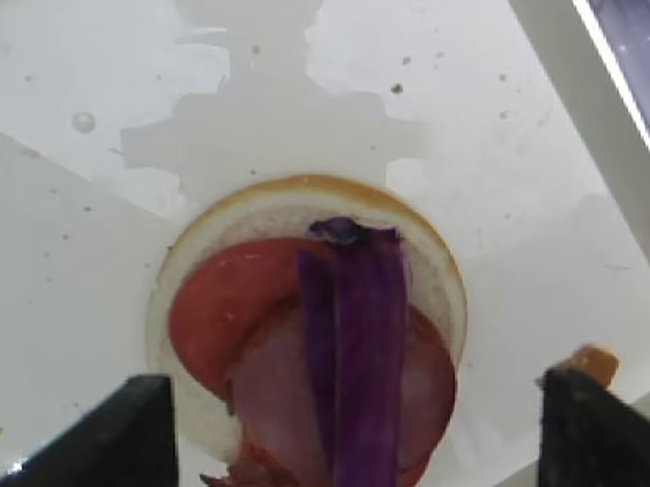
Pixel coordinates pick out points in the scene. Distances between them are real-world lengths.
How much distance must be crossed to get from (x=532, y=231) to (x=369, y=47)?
0.242ft

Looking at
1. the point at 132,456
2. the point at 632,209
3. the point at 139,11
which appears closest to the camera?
the point at 132,456

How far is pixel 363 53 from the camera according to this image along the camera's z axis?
0.211m

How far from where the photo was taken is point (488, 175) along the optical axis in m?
0.224

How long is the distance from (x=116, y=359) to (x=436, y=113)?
12.0cm

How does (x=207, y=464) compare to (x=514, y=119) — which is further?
(x=207, y=464)

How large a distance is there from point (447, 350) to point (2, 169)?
0.130 metres

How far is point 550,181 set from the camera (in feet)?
0.741

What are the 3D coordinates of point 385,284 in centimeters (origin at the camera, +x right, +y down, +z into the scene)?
(1.5, 1.0, 18.6)

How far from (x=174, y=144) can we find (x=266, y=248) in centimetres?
4.0

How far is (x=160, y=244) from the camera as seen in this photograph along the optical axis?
0.223 m

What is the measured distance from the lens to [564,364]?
244mm

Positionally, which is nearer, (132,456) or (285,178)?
(132,456)

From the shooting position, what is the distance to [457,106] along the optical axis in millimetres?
217

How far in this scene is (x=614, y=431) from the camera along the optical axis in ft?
0.306

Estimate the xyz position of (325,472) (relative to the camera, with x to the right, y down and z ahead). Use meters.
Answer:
(0.000, 0.063, 0.211)

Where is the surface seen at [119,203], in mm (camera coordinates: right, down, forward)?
(-58, -11, 219)

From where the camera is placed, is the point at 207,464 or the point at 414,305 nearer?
the point at 414,305

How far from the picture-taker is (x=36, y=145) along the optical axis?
212 mm

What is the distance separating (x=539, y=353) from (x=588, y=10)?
0.350ft

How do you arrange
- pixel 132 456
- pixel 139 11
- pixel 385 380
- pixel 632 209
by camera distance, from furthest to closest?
pixel 632 209, pixel 139 11, pixel 385 380, pixel 132 456

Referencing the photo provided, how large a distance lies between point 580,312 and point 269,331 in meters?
0.104

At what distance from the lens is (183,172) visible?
217 millimetres
